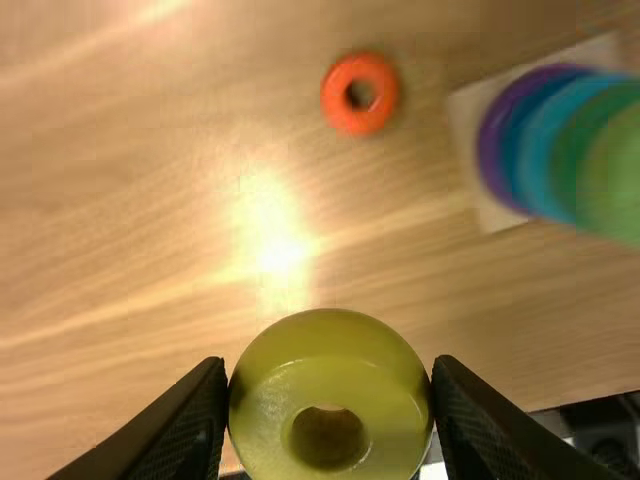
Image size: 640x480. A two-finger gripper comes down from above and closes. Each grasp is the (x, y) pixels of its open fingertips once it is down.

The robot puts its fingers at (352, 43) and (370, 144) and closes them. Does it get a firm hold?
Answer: Yes

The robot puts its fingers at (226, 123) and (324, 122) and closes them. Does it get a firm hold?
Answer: No

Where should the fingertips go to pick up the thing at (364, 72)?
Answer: [[333, 144], [388, 40]]

